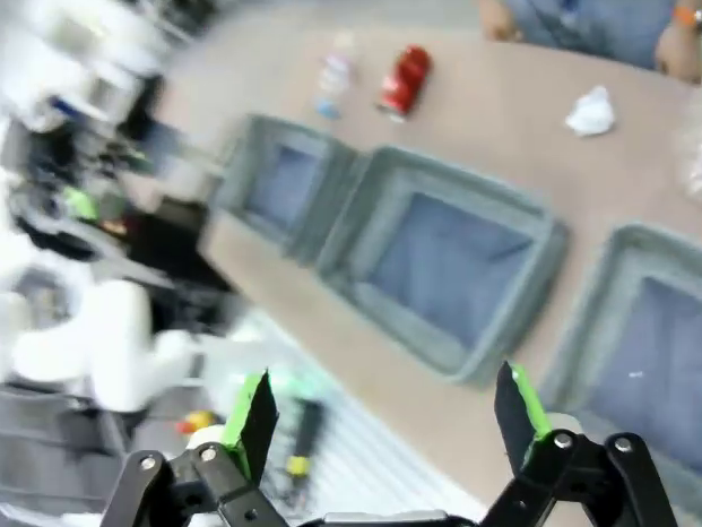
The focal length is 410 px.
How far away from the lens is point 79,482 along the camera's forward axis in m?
2.355

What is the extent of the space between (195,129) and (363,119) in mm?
3195

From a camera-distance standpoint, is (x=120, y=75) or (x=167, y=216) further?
(x=120, y=75)

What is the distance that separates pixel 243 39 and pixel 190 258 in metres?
2.534

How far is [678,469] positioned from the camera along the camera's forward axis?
279mm

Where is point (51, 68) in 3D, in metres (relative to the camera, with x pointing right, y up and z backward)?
(-3.566, 2.341, -3.609)

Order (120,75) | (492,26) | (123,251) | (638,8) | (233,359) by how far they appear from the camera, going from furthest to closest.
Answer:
(120,75) → (123,251) → (233,359) → (492,26) → (638,8)

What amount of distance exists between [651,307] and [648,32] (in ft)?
1.406

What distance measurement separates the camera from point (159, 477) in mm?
84

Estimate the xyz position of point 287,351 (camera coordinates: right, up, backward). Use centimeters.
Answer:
(-14.0, -19.4, -89.8)

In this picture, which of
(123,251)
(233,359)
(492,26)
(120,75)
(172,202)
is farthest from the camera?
(120,75)

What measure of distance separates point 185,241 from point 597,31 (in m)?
1.809

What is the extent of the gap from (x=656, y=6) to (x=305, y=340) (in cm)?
77.1

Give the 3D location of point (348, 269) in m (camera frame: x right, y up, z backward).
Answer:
(-0.003, -0.009, -0.622)

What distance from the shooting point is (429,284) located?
1.788 feet

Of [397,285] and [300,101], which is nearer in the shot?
[397,285]

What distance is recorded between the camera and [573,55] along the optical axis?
19.01 inches

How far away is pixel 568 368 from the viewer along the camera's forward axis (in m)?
0.367

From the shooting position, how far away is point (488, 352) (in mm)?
399

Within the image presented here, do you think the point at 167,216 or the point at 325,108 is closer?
the point at 325,108

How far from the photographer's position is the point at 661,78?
389mm

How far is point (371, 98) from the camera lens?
2.380 ft

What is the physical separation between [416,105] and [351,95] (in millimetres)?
172
